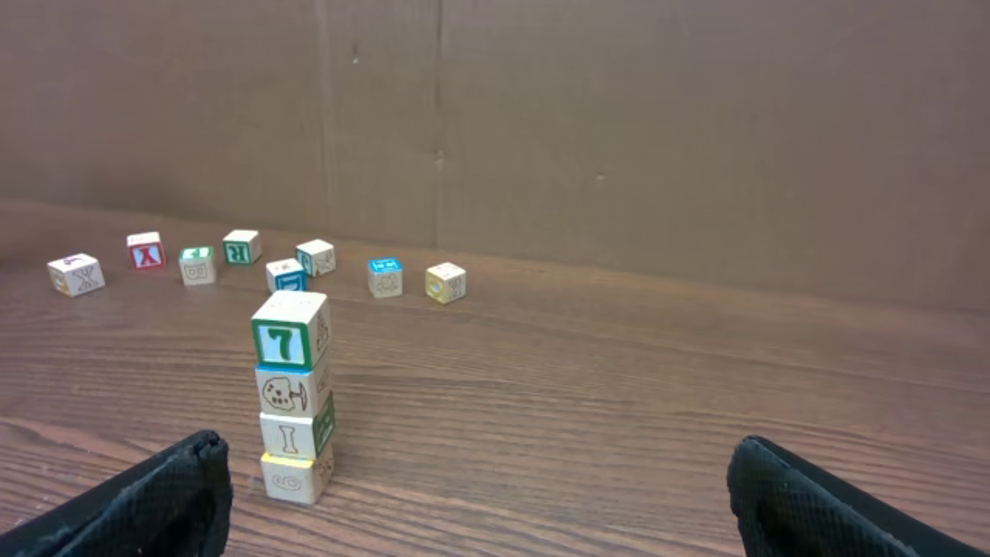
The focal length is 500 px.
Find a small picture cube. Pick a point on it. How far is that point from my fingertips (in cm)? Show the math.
Where the fingertips would meet: at (489, 460), depth ~ 9.5 cm
Small picture cube: at (78, 276), depth ~ 48.4 cm
Forward = object depth - fingertip depth = 48.4 - 9.5 = 38.9 cm
Right of the fingertips ~ -40.2 cm
Down from the fingertips ~ -3.5 cm
Total distance = sqrt(forward**2 + right**2 + down**2) = sqrt(38.9**2 + (-40.2)**2 + (-3.5)**2) = 56.0 cm
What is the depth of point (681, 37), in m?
0.515
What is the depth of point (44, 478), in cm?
30.1
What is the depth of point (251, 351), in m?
0.427
